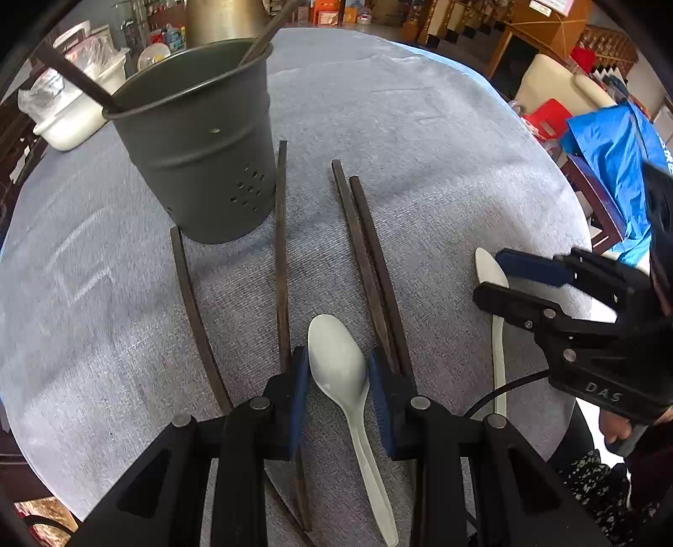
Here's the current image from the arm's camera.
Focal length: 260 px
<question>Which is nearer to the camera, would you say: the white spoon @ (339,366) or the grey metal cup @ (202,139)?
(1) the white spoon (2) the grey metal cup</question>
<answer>2</answer>
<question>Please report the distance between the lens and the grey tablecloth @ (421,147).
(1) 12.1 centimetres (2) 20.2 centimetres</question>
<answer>2</answer>
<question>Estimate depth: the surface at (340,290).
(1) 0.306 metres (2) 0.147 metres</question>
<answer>2</answer>
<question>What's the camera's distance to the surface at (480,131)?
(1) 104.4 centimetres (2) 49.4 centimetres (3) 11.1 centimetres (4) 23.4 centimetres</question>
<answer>4</answer>
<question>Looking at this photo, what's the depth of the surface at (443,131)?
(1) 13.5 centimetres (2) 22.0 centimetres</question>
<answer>2</answer>
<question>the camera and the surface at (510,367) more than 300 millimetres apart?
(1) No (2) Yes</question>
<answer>1</answer>
